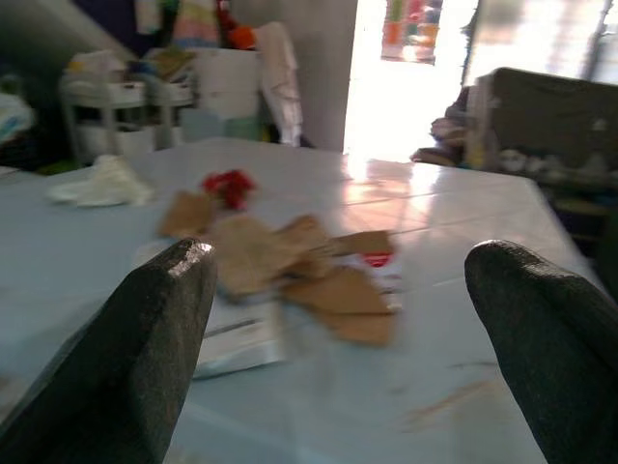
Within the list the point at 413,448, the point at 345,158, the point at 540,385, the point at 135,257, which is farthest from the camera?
the point at 345,158

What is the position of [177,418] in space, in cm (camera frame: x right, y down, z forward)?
(-2.6, 3.8, 7.8)

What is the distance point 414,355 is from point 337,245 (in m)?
0.136

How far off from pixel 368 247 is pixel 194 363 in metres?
0.308

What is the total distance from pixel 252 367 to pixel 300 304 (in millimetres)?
71

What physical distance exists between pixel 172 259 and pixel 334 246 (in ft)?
0.988

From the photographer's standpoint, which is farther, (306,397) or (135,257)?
(135,257)

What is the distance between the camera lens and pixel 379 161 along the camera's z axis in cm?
90.7

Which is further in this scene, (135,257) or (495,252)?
(135,257)

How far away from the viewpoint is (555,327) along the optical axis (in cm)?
6.8

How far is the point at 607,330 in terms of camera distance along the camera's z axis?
63mm

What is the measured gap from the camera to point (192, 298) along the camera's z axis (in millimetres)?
83

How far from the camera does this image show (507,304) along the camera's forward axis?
0.274 ft

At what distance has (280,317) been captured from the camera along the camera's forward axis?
0.304m

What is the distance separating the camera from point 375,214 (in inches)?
22.19

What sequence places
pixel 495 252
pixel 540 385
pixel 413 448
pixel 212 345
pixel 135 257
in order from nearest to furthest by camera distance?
pixel 540 385 → pixel 495 252 → pixel 413 448 → pixel 212 345 → pixel 135 257

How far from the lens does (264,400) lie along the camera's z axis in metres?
0.236

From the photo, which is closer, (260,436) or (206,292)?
(206,292)

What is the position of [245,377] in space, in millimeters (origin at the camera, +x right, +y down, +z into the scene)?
(-39, 95, 251)

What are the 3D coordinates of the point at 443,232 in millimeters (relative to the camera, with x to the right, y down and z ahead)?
(182, 6, 518)

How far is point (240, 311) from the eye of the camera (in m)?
0.307

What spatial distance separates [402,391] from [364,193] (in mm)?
450
